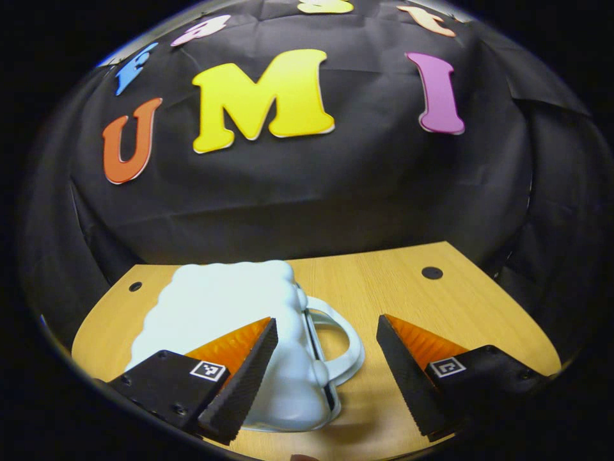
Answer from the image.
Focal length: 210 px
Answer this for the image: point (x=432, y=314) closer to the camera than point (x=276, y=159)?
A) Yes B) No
A

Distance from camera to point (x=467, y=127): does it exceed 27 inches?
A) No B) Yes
A

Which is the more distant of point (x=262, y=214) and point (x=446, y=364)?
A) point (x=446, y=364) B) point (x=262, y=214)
B

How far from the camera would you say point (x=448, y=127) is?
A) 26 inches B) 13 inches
B

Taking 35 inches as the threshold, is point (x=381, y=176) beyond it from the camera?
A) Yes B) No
B

